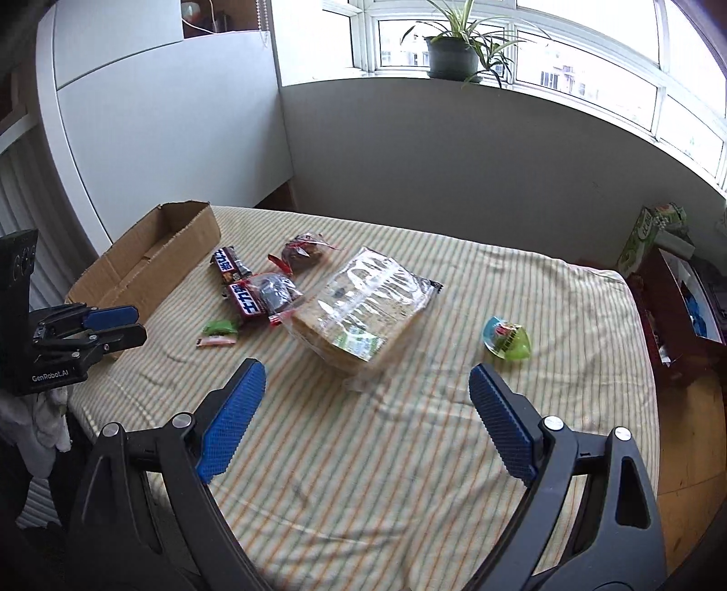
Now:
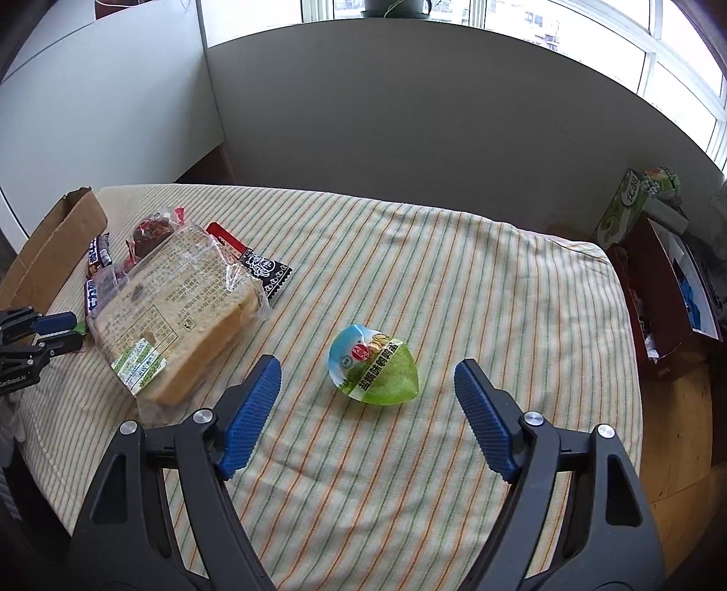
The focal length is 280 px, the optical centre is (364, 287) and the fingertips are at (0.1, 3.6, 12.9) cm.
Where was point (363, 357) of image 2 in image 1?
[503, 333]
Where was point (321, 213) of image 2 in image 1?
[443, 250]
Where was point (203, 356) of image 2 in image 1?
[401, 338]
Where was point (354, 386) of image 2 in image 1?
[499, 349]
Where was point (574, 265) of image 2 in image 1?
[602, 286]
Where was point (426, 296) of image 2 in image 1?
[522, 304]
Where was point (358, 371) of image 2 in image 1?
[501, 341]
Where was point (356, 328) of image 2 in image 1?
[495, 318]
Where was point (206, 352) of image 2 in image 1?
[403, 335]
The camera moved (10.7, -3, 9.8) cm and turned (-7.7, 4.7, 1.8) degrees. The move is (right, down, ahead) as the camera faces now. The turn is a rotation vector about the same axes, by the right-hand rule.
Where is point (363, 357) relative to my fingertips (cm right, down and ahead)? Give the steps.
In image 1: (503, 333)
Lens distortion: too large to triangulate
Depth by eye ~ 14.2 cm
Right of the camera = (x - centre x) * depth / focal length = (363 - 364) * 14.2 / 280 = -0.1 cm
Down from the camera = (y - centre y) * depth / focal length = (357 - 287) * 14.2 / 280 = 3.5 cm
From the fingertips = (right, down, depth) - fingertips = (-0.1, 3.5, 14.2) - (0.1, 3.6, 12.9) = (-0.2, -0.1, 1.3) cm
Would closing now pinch that exact spot? maybe
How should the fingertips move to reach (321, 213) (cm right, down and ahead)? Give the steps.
In image 1: (443, 250)
Lens distortion: small
Corrected for the turn = (443, 250) rotated by (7.7, -4.7, -1.8) degrees = (419, 210)
Shift in x = 419 - 321 = 98 px
Pixels from centre = 419 - 364 = 55 px
Depth = (focal length * move right - pixels from centre * move ahead) / shift = (280 * 10.7 - 55 * 9.8) / 98 = (2996 - 539) / 98 = 2457 / 98 = 25.1 cm
Right of the camera ~ -4.0 cm
Down from the camera ~ -6.8 cm
From the fingertips = (right, down, depth) - fingertips = (-4.0, -6.8, 25.1) - (0.1, 3.6, 12.9) = (-4.1, -10.4, 12.2) cm
Would closing now pinch that exact spot? no
